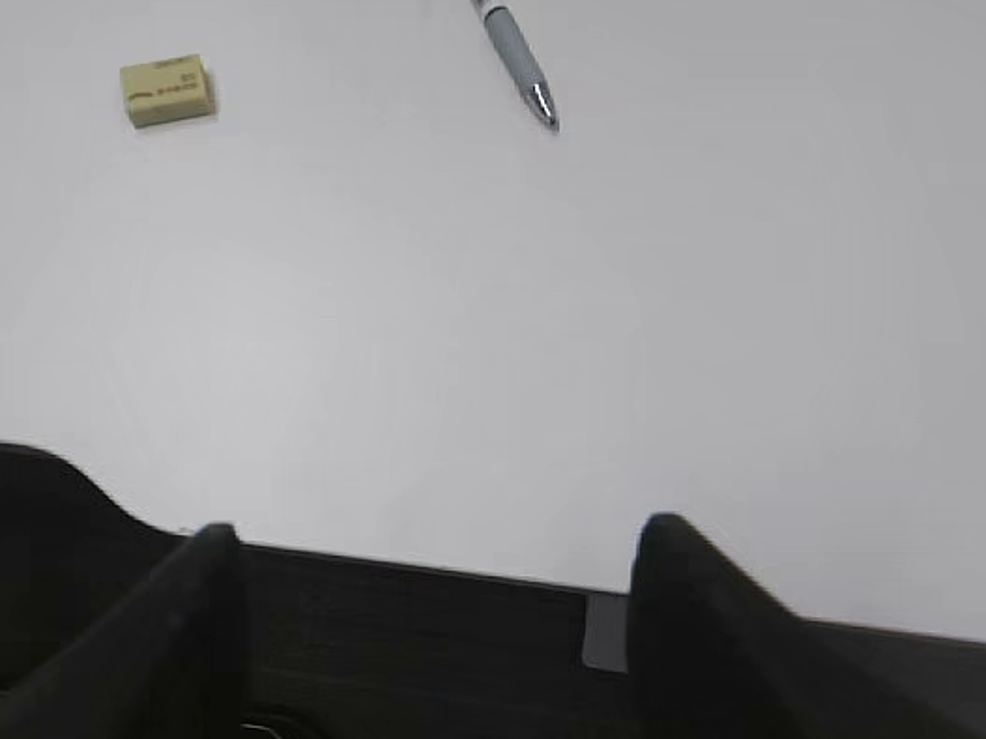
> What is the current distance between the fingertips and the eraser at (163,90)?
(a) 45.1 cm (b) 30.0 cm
b
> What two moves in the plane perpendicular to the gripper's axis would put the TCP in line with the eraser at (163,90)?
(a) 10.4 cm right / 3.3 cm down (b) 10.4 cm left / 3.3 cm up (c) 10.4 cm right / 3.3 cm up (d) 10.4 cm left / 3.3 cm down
b
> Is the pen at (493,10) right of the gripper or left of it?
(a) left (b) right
b
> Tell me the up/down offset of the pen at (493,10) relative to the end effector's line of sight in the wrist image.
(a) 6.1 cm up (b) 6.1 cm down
a
